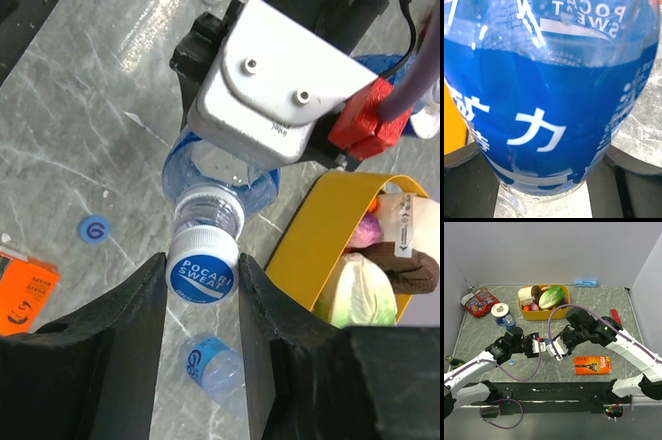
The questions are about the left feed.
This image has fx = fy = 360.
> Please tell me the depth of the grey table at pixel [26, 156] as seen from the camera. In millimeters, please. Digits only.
341
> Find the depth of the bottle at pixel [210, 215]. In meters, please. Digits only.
0.152
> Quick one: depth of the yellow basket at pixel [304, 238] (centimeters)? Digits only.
50.3
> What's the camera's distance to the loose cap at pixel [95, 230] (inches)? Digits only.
15.3
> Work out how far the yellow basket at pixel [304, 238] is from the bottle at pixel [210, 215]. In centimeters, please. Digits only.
37.3
